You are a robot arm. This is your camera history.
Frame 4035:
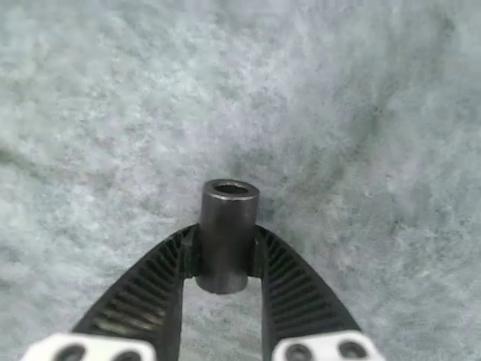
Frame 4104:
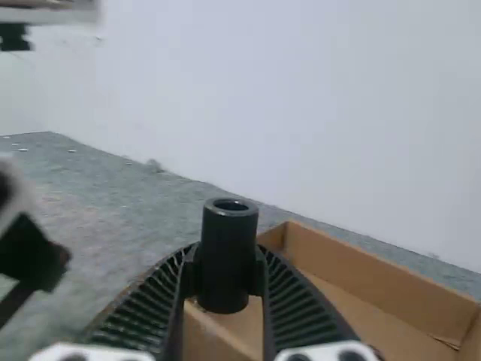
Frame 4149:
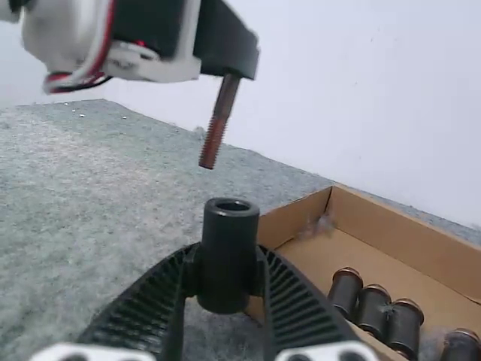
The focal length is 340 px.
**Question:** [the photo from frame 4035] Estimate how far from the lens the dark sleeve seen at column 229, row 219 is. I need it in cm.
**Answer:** ~10.7 cm

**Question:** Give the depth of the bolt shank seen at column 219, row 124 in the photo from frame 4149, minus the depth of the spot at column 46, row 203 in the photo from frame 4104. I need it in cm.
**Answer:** -20.9 cm

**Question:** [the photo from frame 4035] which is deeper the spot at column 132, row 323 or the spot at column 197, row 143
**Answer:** the spot at column 197, row 143

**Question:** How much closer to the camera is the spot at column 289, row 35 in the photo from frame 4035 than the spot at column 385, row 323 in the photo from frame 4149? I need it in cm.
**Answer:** 9.6 cm

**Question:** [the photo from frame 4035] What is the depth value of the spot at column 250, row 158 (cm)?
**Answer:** ~12.2 cm

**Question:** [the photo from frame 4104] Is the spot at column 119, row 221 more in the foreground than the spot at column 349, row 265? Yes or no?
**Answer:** no

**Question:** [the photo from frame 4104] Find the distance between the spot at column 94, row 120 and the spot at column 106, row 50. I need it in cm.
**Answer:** ~11.9 cm

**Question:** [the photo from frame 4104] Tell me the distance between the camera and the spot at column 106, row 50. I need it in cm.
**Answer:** ~53.6 cm

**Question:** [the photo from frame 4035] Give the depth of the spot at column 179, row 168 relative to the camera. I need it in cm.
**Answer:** ~12.2 cm

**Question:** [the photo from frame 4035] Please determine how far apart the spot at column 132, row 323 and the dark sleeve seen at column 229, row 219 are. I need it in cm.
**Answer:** ~4.0 cm

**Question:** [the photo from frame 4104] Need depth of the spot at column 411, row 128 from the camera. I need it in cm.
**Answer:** ~37.0 cm

